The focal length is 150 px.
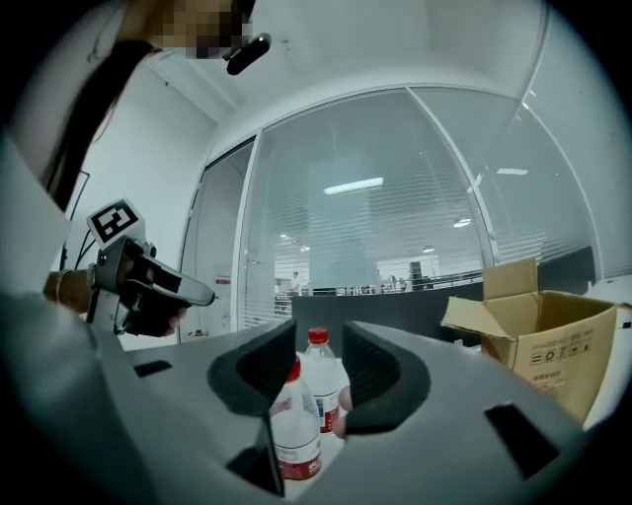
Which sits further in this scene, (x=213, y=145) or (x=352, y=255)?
(x=213, y=145)

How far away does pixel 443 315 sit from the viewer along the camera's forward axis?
405 millimetres

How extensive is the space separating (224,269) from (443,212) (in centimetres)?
229.8

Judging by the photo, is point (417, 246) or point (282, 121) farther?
point (282, 121)

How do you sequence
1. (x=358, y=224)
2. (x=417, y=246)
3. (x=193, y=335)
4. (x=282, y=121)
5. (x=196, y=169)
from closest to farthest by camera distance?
1. (x=417, y=246)
2. (x=358, y=224)
3. (x=282, y=121)
4. (x=193, y=335)
5. (x=196, y=169)

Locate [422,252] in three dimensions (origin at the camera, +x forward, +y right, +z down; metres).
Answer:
(0.544, 0.431, 0.018)

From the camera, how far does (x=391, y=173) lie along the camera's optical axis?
25.26 inches

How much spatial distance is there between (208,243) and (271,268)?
5.061 ft

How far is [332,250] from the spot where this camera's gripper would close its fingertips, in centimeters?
58.4

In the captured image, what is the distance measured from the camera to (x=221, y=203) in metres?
1.981

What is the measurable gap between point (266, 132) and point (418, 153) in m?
1.206

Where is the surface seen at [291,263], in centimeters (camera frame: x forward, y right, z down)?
(74.0, -13.3, 8.1)

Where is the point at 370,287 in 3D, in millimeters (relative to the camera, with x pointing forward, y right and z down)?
(596, 222, 168)

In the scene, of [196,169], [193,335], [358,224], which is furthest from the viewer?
[196,169]

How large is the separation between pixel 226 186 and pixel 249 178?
157.1cm

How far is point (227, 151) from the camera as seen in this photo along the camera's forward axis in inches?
48.89

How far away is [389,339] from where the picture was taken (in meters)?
0.069

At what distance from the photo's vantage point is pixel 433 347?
52 millimetres

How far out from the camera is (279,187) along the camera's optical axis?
86.2cm

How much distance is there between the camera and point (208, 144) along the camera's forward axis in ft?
4.841

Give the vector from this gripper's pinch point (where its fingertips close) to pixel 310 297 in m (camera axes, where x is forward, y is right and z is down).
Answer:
(0.483, -0.024, 0.150)

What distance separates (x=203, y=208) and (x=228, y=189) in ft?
1.905

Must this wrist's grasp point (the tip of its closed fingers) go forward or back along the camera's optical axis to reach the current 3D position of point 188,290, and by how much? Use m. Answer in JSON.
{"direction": "forward", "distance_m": 0.042}

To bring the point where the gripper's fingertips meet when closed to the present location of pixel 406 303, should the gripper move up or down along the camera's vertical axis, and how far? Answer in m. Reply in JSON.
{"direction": "down", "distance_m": 0.144}

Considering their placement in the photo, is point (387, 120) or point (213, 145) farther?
point (213, 145)

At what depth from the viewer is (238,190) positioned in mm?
2288

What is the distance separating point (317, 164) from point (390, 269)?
0.695 m
